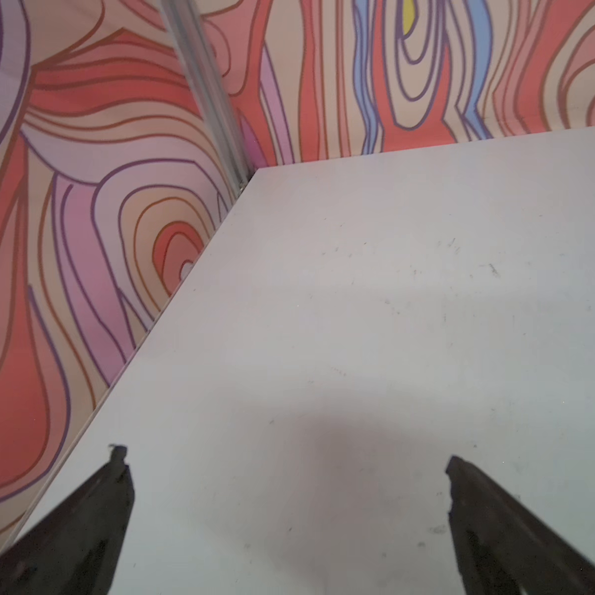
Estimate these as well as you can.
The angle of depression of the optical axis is 43°.
